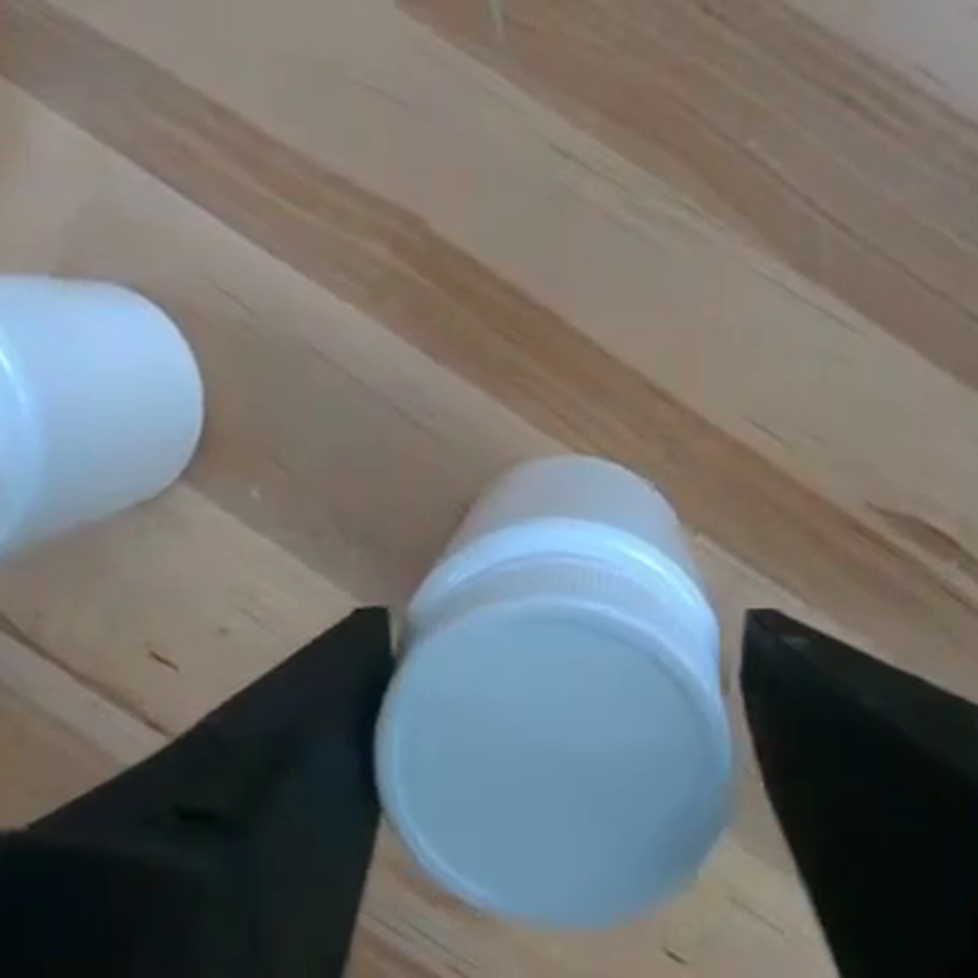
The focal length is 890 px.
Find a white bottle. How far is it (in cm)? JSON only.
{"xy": [552, 677], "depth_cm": 8.2}
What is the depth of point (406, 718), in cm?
8.4
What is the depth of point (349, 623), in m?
0.100
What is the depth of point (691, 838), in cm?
8.4
